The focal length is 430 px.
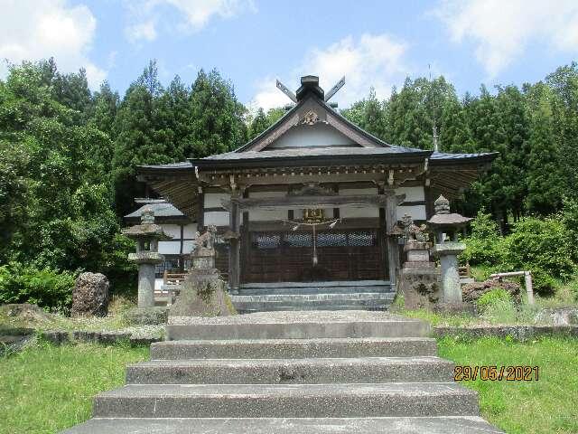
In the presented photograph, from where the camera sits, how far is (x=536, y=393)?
480 centimetres

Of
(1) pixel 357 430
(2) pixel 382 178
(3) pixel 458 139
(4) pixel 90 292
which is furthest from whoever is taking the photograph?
(3) pixel 458 139

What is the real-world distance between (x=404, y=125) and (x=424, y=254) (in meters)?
25.4

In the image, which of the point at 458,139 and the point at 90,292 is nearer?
the point at 90,292

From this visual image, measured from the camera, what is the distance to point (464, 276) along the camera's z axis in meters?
15.1

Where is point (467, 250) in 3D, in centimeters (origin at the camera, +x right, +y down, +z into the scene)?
(950, 180, 2306)

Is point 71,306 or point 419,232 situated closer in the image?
point 419,232

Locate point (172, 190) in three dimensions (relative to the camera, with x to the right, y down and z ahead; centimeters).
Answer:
(-386, -88, 1428)

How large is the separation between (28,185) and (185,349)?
4769 mm

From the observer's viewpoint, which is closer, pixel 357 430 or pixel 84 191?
pixel 357 430

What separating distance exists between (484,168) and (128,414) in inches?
462

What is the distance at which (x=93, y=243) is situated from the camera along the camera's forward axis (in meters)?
22.7

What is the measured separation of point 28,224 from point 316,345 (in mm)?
6311

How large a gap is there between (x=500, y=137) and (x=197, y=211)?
894 inches

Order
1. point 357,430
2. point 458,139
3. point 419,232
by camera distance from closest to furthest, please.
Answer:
point 357,430, point 419,232, point 458,139

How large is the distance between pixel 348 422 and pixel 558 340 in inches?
183

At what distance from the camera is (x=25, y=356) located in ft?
21.5

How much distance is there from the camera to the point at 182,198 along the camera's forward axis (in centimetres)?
1526

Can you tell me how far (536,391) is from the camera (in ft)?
15.9

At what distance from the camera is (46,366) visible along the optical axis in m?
6.03

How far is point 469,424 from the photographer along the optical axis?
12.4ft

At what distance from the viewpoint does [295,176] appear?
494 inches

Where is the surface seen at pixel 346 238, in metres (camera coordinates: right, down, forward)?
(1.81, 0.67, 13.69)
